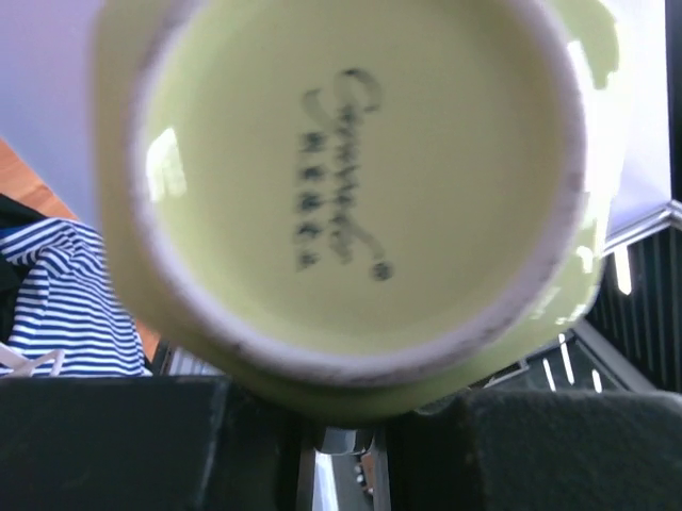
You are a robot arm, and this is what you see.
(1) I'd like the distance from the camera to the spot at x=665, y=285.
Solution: Approximately 285.9 centimeters.
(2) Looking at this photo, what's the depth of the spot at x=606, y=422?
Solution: Approximately 3.2 centimeters.
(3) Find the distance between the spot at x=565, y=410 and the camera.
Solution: Approximately 3.3 centimeters.
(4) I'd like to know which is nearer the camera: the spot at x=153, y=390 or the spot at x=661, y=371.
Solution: The spot at x=153, y=390.
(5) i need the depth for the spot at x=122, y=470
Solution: Approximately 3.0 centimeters.
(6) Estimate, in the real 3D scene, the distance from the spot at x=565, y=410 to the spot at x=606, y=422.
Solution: Approximately 0.3 centimeters.
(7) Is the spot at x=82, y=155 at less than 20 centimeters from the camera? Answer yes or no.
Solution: No.
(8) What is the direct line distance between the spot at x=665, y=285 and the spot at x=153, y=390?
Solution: Approximately 360.2 centimeters.
